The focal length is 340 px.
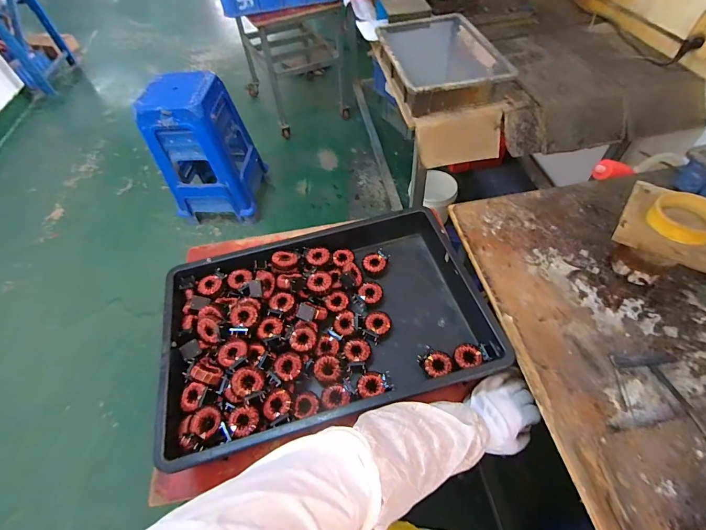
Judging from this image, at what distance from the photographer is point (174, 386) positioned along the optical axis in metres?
0.55

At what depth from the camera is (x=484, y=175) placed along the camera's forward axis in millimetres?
1729

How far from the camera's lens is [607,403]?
48.4cm

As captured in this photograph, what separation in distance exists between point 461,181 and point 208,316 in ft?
5.04

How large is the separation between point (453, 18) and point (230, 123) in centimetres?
99.0

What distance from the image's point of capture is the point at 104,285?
5.242 ft

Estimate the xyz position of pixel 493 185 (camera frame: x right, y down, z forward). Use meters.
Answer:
(0.712, -0.402, 1.719)

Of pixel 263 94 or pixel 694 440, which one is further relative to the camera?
pixel 263 94

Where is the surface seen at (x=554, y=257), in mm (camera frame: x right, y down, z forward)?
(376, -13, 634)

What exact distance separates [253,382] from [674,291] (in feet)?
2.35

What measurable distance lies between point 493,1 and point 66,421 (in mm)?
2263

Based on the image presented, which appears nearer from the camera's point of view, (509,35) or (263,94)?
(509,35)

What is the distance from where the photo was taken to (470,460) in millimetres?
450

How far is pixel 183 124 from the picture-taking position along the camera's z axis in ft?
4.30

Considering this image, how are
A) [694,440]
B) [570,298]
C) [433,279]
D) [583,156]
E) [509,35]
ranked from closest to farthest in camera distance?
[694,440]
[570,298]
[433,279]
[509,35]
[583,156]

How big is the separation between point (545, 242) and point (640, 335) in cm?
21.2

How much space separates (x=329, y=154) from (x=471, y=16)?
982 mm

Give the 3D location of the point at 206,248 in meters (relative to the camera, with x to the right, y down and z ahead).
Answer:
(-0.347, -0.039, 0.804)

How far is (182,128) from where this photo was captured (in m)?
1.33

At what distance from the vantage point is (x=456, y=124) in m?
0.91

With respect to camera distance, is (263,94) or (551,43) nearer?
(551,43)

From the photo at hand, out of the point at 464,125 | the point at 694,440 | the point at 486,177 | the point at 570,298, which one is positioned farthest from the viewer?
the point at 486,177

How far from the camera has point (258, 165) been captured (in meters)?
1.74
